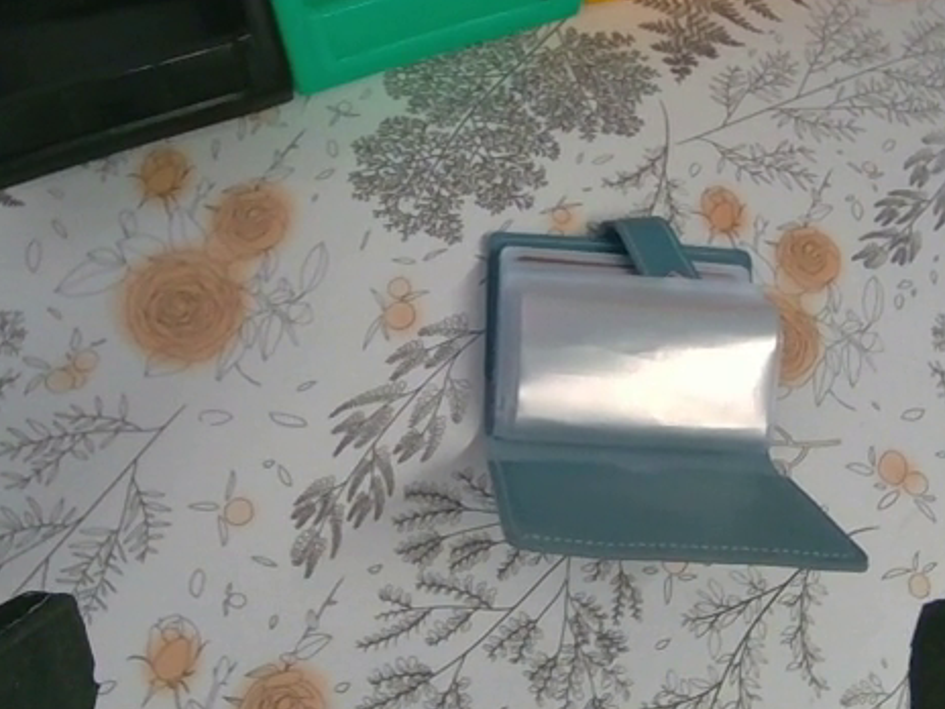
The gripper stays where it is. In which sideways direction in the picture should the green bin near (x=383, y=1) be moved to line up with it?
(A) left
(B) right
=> B
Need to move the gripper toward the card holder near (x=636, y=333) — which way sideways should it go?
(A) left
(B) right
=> B
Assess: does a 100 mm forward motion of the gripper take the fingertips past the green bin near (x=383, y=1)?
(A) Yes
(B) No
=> B
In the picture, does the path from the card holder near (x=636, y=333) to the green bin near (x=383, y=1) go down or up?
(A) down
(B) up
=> B
